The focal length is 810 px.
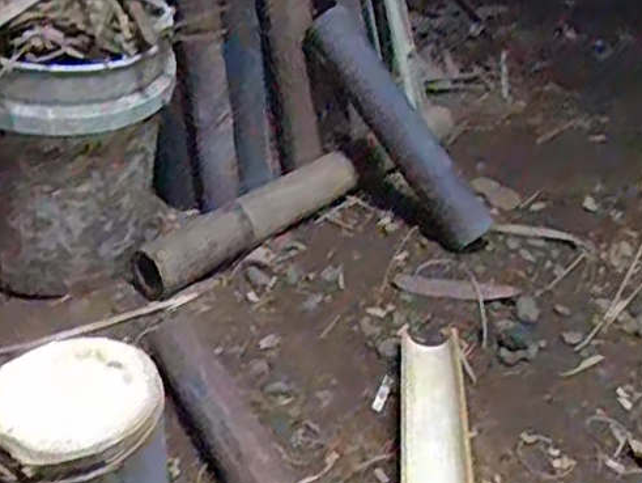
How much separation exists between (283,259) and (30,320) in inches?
14.28

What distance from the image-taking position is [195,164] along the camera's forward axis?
126.7 centimetres

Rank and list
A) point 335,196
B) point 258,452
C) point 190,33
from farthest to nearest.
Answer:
point 335,196 > point 190,33 > point 258,452

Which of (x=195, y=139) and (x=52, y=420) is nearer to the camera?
(x=52, y=420)

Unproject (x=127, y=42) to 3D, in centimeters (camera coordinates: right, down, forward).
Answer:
(-22.1, -22.7, 93.4)

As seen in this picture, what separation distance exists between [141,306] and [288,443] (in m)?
0.305

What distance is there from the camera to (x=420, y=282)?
3.954 ft

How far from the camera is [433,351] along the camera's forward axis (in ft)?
3.339

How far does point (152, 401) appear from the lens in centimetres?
32.5

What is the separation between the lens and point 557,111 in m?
1.614

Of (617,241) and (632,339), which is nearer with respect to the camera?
(632,339)

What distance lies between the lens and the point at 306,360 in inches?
41.52

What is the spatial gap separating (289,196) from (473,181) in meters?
0.370

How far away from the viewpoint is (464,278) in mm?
1179

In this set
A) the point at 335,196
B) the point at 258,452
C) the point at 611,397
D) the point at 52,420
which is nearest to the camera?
the point at 52,420

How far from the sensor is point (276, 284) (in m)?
1.180

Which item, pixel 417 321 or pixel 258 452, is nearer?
pixel 258 452

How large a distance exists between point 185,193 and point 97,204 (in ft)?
0.777

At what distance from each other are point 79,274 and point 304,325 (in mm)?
312

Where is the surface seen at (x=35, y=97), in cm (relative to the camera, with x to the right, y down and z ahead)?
(-31.8, -16.1, 91.6)

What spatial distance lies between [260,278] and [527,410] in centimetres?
42.5

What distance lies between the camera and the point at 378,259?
1.235m

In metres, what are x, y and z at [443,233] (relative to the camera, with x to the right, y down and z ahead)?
(0.186, -0.012, 1.223)
